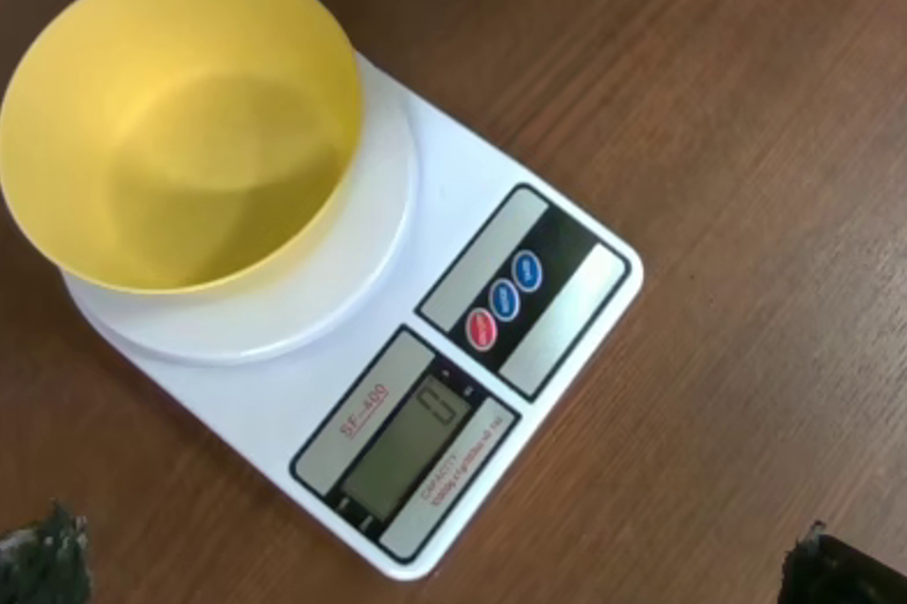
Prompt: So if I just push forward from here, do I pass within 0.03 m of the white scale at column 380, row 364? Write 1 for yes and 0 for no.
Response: 0

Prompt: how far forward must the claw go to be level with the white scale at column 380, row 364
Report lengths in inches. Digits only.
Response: 6.6

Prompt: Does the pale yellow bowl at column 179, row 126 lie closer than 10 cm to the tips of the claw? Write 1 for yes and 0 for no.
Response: 0

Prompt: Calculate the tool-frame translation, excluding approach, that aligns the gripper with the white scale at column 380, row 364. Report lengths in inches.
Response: left by 0.9 and down by 2.7

